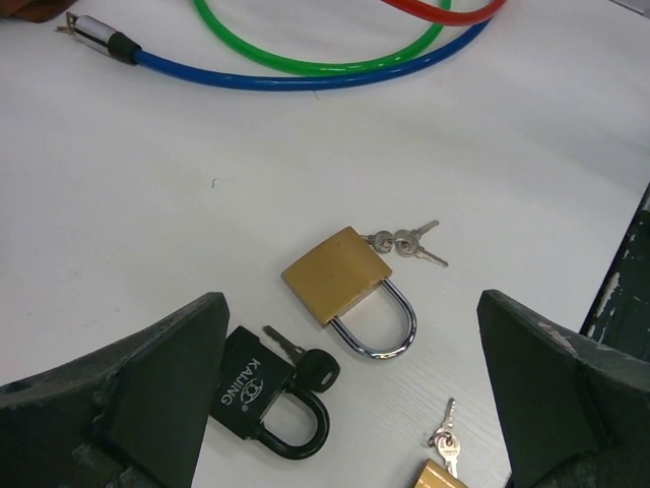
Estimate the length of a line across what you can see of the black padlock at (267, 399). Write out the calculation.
True size ≈ 5.0 cm
Edge pixels: (238, 435), (293, 369)
Apparent size = √((293 − 238)² + (435 − 369)²) = 86 px
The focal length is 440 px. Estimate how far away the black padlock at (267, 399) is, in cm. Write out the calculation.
Depth = focal length × true size ÷ apparent size = 440 × 5.0 ÷ 86 = 25.6 cm
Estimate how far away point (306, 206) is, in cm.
36.4
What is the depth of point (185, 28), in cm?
45.3
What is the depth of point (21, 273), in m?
0.317
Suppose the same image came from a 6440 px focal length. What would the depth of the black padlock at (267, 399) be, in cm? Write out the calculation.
Depth = focal length × true size ÷ apparent size = 6440 × 5.0 ÷ 86 = 374.4 cm
